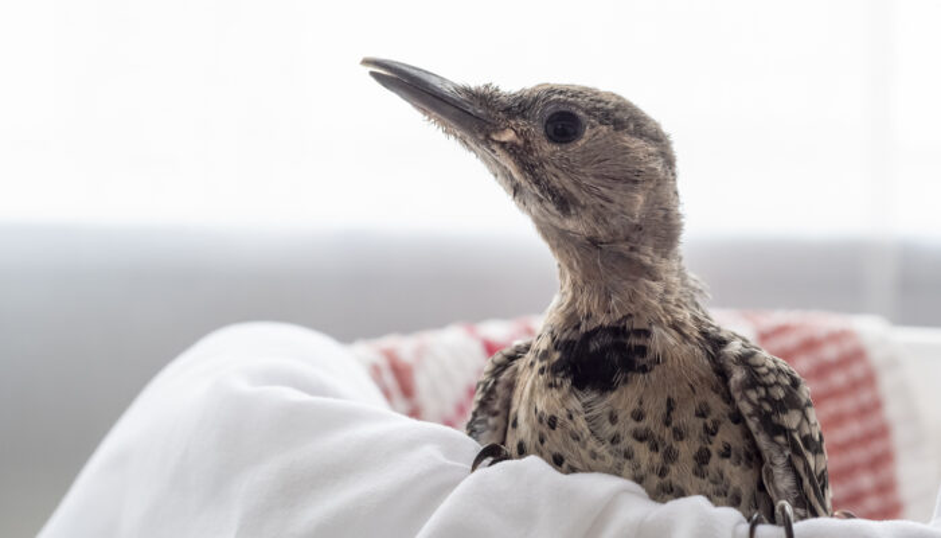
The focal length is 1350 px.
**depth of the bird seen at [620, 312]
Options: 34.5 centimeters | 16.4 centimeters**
34.5 centimeters

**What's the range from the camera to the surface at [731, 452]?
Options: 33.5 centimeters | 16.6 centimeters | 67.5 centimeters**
33.5 centimeters

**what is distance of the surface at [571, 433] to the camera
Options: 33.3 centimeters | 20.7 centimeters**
33.3 centimeters

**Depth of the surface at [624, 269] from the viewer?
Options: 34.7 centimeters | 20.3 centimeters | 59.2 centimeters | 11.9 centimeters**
34.7 centimeters

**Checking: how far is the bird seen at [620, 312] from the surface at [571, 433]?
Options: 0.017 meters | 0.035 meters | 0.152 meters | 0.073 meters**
0.035 meters

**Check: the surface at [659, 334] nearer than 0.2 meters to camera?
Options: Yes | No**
No

